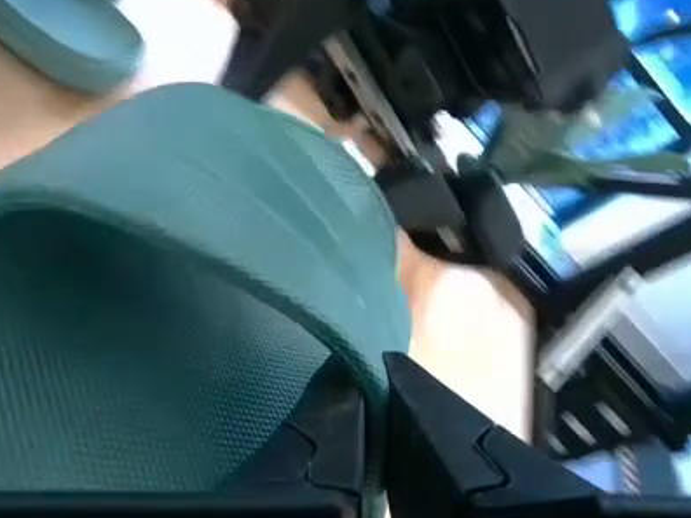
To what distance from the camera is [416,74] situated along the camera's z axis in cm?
22.6

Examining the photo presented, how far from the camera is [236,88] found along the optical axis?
20.4 centimetres

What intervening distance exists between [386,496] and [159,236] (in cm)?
5.5

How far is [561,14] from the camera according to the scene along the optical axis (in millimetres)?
188

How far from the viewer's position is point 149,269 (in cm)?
13.8

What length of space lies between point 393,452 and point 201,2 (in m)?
0.526

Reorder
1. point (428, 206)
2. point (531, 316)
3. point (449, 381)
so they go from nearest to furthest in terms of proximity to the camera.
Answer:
point (428, 206)
point (449, 381)
point (531, 316)

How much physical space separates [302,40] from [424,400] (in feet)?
0.509

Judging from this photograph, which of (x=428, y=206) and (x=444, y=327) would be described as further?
(x=444, y=327)

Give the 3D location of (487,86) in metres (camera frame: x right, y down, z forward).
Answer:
(0.053, -0.065, 0.222)

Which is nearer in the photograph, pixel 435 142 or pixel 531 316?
pixel 435 142

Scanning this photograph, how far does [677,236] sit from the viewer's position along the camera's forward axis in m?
0.598

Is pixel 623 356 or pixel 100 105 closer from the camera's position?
pixel 100 105

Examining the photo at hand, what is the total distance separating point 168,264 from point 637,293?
2.076ft

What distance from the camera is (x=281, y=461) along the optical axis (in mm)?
63

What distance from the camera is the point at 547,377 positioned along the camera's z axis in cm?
60.4

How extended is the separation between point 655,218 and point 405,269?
27.5 centimetres

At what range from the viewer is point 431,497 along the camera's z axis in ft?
0.209

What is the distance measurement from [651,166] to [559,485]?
1.584 ft

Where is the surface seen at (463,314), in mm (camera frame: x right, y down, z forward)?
(114, 55, 562)

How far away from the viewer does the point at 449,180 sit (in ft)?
0.836

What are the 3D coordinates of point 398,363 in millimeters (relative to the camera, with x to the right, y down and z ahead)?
(9, 18, 97)

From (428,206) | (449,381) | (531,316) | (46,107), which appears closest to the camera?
(428,206)
